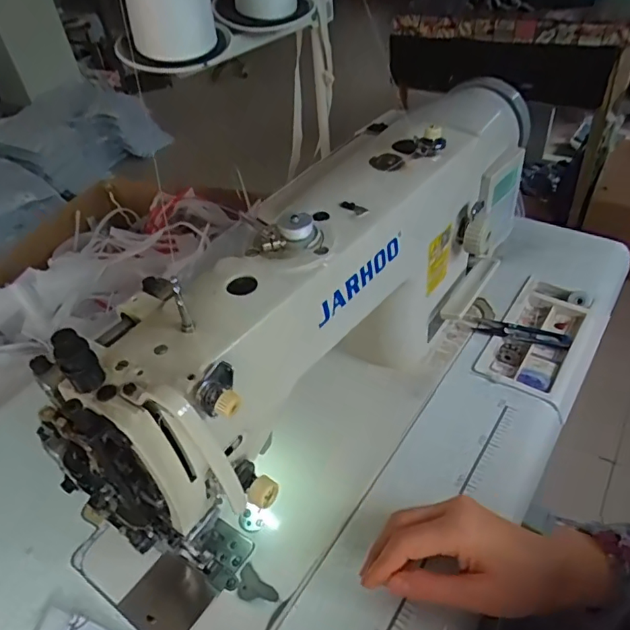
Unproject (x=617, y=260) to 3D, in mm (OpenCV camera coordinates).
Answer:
(404, -73, 687)

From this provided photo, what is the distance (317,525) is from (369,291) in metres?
0.271

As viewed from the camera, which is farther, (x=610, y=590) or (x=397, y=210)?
(x=397, y=210)

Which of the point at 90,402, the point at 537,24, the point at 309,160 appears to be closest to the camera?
the point at 90,402

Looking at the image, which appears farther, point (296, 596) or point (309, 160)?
point (309, 160)

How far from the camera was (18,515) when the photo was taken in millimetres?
470

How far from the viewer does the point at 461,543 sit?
1.163 feet

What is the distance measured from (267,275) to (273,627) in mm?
268

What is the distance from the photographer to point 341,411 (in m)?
0.551

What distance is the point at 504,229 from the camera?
1.978 ft

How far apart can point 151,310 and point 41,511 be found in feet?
0.871

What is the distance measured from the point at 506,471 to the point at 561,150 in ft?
7.126

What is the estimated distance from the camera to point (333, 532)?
53.4cm

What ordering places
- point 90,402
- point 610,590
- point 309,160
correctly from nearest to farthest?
1. point 90,402
2. point 610,590
3. point 309,160

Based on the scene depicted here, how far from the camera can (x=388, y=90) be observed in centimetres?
165.5

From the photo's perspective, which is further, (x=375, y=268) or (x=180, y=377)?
(x=375, y=268)

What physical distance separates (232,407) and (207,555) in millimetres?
214

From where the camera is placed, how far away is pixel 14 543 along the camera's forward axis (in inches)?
17.74

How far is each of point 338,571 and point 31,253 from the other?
1.110m

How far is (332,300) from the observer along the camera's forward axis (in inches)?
14.72

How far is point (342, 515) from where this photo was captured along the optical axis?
21.38 inches

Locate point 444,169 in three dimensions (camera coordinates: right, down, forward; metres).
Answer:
(0.120, -0.135, 0.477)

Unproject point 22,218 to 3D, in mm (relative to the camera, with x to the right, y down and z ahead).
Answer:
(-1151, -378, 2026)
